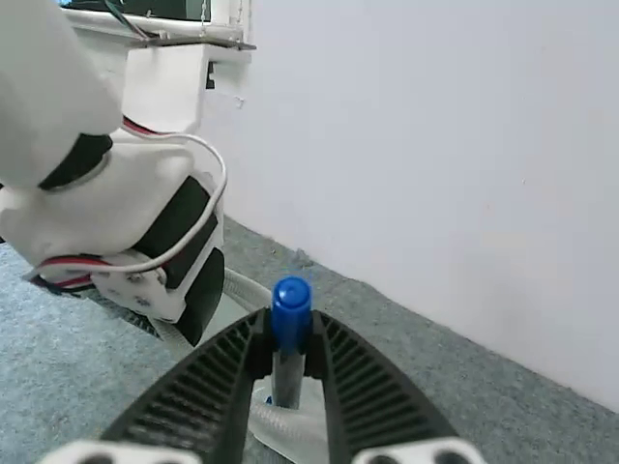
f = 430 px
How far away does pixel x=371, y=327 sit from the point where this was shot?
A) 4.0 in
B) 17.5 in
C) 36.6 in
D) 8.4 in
B
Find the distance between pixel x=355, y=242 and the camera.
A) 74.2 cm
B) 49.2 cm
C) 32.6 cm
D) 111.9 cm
B
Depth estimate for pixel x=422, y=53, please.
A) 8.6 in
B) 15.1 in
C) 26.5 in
B
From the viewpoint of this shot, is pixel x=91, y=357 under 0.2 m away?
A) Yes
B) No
B
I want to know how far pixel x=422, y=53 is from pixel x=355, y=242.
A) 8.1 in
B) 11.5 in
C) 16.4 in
A
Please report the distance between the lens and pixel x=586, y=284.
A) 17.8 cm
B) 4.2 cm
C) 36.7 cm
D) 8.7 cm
C
